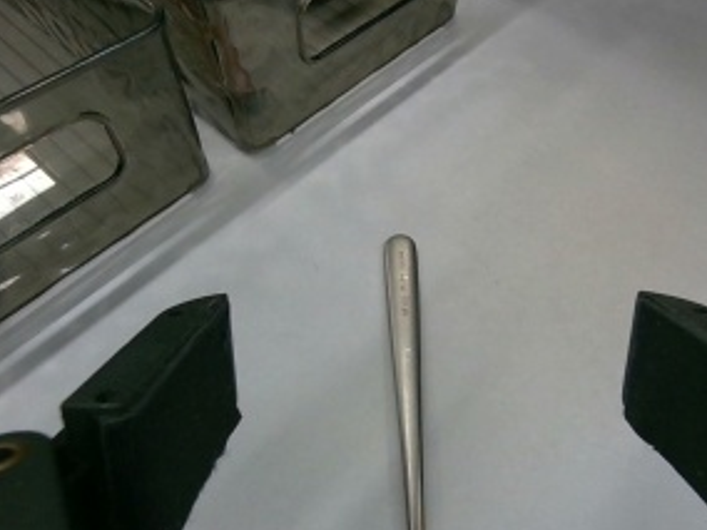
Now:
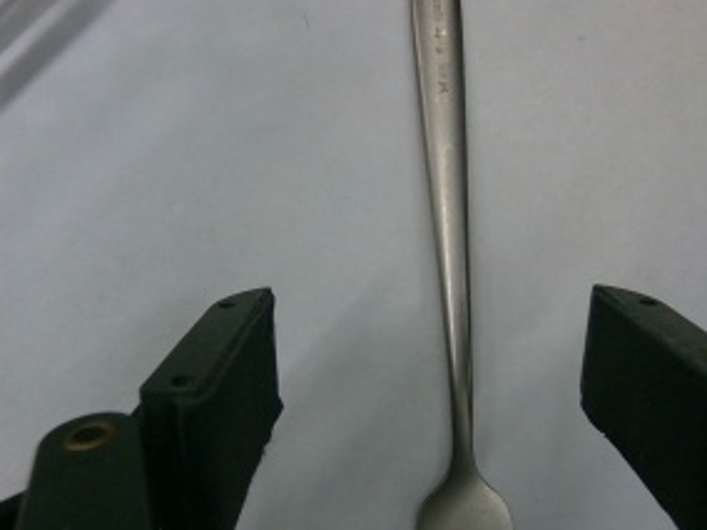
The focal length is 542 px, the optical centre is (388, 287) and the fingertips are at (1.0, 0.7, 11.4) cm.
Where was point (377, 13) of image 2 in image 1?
[362, 264]
